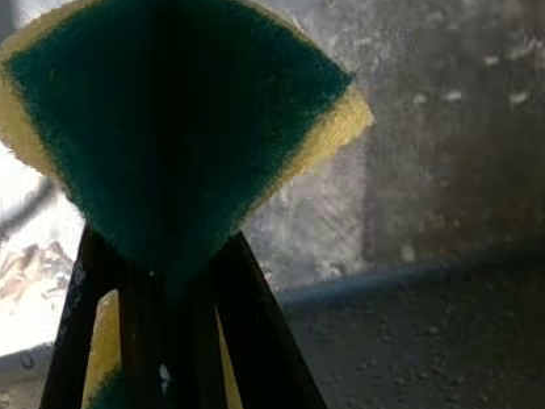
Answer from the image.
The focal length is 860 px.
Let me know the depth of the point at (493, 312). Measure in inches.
17.2
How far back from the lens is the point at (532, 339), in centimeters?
41.2
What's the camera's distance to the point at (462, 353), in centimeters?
40.2
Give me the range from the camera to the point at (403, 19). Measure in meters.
0.464
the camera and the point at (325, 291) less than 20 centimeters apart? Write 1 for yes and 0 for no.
0
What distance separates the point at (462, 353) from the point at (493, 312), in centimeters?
4.4
